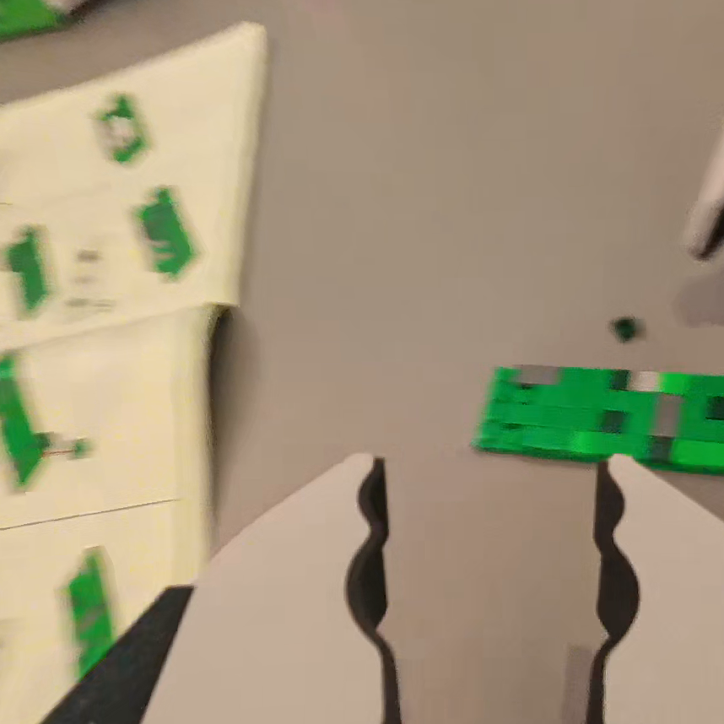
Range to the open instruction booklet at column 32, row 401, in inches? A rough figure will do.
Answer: Around 12 in.
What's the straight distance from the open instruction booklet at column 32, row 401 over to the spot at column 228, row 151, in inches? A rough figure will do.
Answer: Around 6 in.
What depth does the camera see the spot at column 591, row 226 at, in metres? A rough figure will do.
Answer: Around 0.26 m.
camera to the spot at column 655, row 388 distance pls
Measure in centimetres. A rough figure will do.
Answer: Around 21 cm.
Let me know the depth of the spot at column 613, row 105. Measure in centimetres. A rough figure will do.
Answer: Around 30 cm.
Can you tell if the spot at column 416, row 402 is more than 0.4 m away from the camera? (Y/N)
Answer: N.
